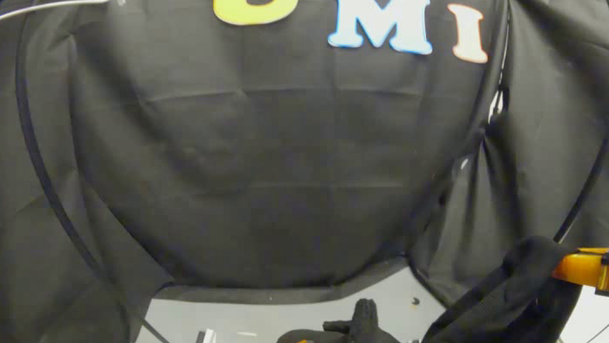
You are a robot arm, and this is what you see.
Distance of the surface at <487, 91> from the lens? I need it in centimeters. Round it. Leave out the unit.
73
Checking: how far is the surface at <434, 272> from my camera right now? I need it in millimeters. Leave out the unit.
944
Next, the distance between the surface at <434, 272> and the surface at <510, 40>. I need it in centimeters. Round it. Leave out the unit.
107
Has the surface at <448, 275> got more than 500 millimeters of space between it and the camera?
yes
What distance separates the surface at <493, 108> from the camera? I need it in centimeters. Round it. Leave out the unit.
78
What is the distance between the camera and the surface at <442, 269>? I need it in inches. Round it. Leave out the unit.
37
